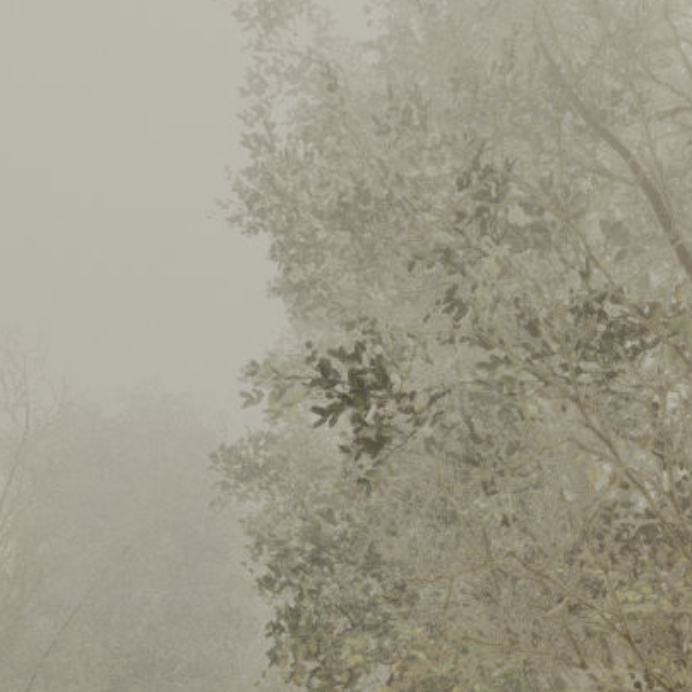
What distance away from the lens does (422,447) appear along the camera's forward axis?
796 centimetres

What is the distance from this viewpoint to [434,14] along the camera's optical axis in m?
8.34

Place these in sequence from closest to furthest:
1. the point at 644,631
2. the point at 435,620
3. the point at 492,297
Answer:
1. the point at 644,631
2. the point at 492,297
3. the point at 435,620

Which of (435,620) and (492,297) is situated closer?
(492,297)

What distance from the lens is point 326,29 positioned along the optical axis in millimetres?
12031

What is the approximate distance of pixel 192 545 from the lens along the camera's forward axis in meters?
24.4

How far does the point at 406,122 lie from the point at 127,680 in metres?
21.9

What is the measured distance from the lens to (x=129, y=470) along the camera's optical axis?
2709 centimetres

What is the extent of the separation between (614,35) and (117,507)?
2723 centimetres

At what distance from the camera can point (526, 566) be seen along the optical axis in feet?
10.1

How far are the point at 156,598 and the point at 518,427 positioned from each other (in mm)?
22285

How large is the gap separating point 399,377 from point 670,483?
2.31m

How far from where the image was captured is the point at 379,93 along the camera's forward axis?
10995 millimetres

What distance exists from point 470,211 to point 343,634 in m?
7.42

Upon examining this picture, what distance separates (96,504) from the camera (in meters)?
24.2

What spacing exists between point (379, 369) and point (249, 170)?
18.8 feet

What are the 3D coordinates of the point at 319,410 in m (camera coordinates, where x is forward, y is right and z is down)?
(5.00, -0.22, 0.61)

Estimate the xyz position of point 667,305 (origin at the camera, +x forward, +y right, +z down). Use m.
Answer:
(8.13, 5.00, -0.60)

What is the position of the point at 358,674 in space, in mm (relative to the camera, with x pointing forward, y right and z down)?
(7611, 212, 4770)

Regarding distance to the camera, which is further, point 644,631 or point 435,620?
point 435,620

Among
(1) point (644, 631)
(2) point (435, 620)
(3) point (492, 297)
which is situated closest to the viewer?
(1) point (644, 631)

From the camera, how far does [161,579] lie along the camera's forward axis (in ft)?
76.9
